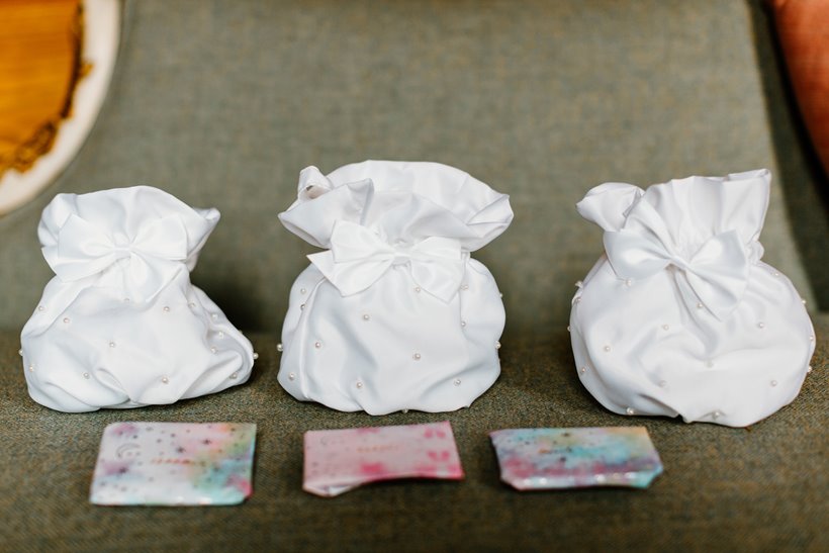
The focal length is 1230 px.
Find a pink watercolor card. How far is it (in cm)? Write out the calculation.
Position in the image: (576, 457)
Opposite edges: (497, 455), (661, 463)
Span in pixels = √((661 − 497)² + (463 − 455)²) = 164 px
Physical span ≈ 10.2 cm
Distance from the camera = focal length × physical span ÷ span in pixels = 1230 × 10.2 ÷ 164 = 76.5 cm
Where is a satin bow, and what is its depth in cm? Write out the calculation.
Position in the image: (379, 257)
Opposite edges: (310, 255), (462, 267)
Span in pixels = √((462 − 310)² + (267 − 255)²) = 152 px
Physical span ≈ 10.2 cm
Distance from the camera = focal length × physical span ÷ span in pixels = 1230 × 10.2 ÷ 152 = 82.5 cm
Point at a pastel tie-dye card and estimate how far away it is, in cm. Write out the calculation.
Position in the image: (174, 463)
Opposite edges: (95, 469), (253, 457)
Span in pixels = √((253 − 95)² + (469 − 457)²) = 158 px
Physical span ≈ 9.8 cm
Distance from the camera = focal length × physical span ÷ span in pixels = 1230 × 9.8 ÷ 158 = 76.3 cm
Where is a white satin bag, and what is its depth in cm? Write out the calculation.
Position in the image: (687, 303)
Opposite edges: (647, 190), (732, 425)
Span in pixels = √((732 − 647)² + (425 − 190)²) = 250 px
Physical span ≈ 16.5 cm
Distance from the camera = focal length × physical span ÷ span in pixels = 1230 × 16.5 ÷ 250 = 81.2 cm
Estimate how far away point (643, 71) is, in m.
1.007
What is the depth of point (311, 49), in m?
1.009
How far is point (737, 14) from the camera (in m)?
1.020
